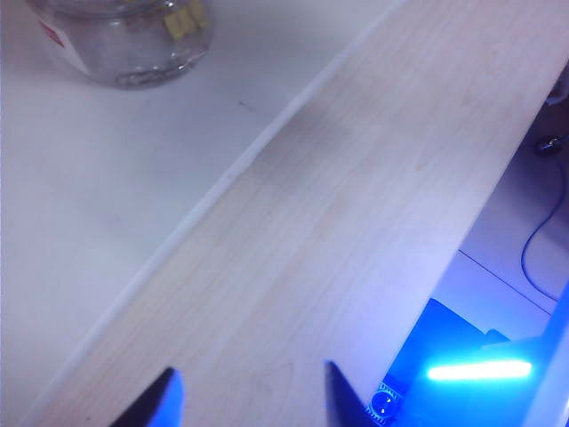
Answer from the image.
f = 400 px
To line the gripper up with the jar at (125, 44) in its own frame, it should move 95 millimeters to the left and 50 millimeters up.
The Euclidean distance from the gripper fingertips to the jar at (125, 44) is 231 millimeters.
